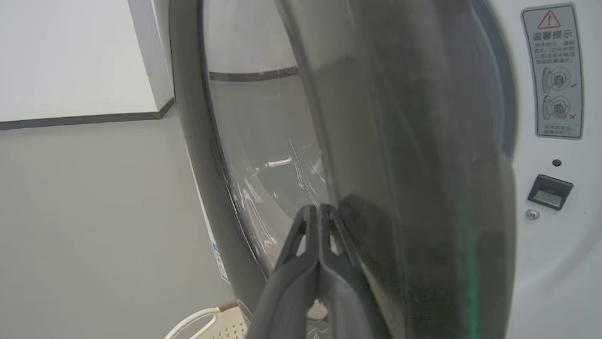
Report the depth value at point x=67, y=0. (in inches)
48.0 inches

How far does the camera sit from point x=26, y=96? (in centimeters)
130.7 centimeters

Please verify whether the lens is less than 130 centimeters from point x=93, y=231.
Yes

